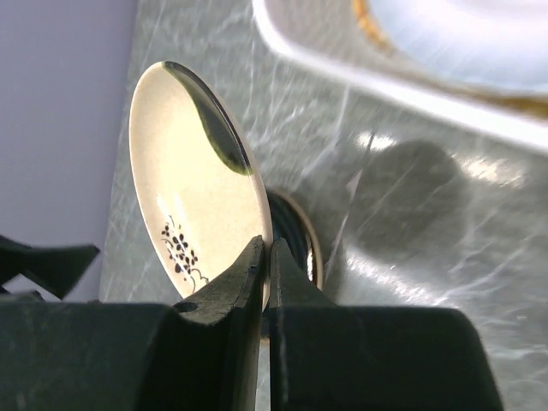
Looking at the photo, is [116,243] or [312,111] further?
[116,243]

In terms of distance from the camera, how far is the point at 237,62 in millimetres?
377

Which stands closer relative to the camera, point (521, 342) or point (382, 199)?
point (521, 342)

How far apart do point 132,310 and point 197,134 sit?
161 millimetres

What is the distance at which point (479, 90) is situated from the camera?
0.434 ft

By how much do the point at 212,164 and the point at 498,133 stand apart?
13.3 centimetres

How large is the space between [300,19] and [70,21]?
0.50 metres

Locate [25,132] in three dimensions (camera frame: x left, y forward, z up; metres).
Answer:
(0.423, 0.550, 0.118)

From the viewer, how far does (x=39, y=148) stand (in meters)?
0.57

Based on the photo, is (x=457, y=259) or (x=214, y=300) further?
(x=457, y=259)

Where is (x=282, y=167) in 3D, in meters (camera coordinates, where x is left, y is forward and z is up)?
(-0.002, 0.330, 0.036)

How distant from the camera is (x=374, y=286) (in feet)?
0.86

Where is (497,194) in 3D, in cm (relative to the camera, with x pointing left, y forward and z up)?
(-13.3, 20.5, 0.5)

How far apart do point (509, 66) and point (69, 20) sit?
65.1 centimetres

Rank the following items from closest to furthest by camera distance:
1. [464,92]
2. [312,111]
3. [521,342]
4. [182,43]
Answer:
[464,92], [521,342], [312,111], [182,43]

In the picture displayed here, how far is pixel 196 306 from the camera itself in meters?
0.07

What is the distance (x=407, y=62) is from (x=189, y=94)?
0.10 m

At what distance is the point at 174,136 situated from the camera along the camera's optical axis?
204 millimetres

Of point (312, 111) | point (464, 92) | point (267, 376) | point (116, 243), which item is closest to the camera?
point (267, 376)

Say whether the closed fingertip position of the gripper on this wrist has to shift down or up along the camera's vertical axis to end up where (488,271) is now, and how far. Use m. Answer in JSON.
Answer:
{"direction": "down", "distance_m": 0.024}

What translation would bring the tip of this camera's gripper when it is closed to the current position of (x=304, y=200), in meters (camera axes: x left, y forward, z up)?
(-0.027, 0.162, 0.021)

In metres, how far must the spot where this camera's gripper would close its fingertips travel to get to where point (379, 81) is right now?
0.10

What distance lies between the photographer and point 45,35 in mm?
529

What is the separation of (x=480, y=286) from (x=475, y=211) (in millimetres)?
47

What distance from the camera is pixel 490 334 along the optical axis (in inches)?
8.15

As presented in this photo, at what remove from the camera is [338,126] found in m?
0.28

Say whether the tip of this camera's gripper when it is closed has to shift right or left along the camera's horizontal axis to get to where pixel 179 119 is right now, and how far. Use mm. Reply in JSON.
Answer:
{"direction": "left", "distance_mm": 53}
